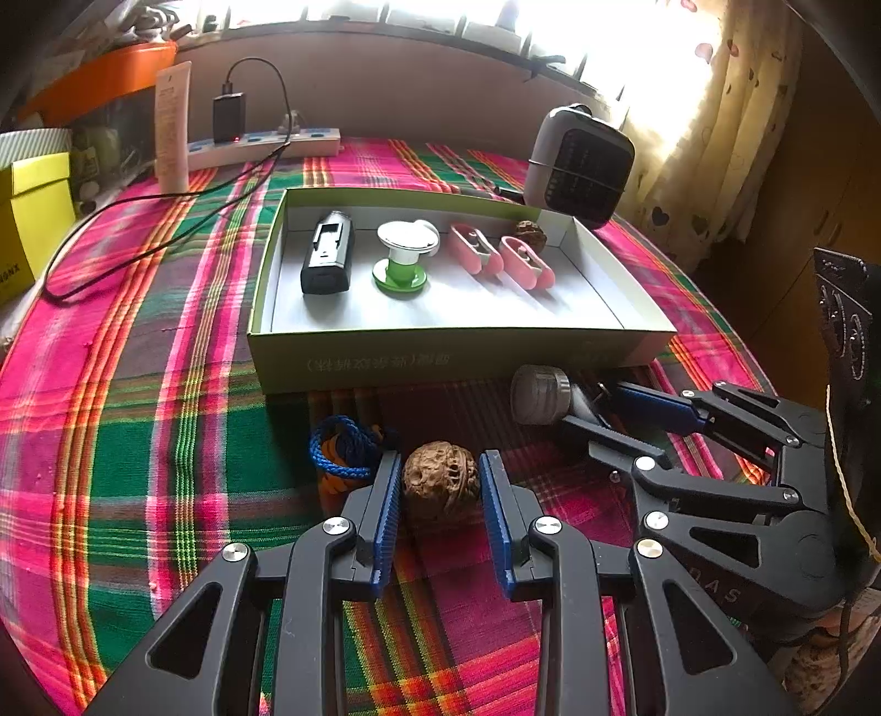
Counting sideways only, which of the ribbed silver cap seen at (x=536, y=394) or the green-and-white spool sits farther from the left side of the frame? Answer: the ribbed silver cap
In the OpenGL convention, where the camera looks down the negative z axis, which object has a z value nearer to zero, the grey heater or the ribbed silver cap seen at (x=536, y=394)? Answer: the ribbed silver cap
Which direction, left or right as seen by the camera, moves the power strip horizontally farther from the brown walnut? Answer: left
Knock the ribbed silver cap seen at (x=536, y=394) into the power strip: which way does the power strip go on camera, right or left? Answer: left
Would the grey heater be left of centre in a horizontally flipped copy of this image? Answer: yes
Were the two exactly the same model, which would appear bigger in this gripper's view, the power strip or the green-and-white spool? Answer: the green-and-white spool
